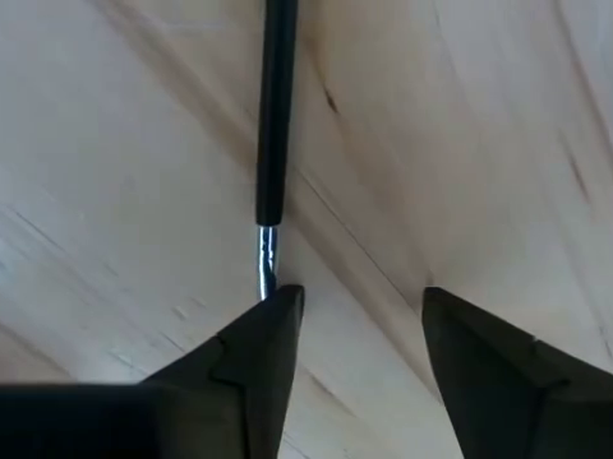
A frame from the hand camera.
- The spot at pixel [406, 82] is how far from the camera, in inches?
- approx. 3.2 inches
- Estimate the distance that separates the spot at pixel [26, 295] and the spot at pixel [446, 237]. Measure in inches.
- approx. 3.9 inches
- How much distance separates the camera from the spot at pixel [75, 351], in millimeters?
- approx. 108 millimeters
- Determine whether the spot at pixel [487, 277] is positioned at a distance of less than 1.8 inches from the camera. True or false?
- false
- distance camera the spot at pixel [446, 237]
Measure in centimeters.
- approx. 9.6 centimeters
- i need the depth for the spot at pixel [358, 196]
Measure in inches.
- approx. 3.6 inches
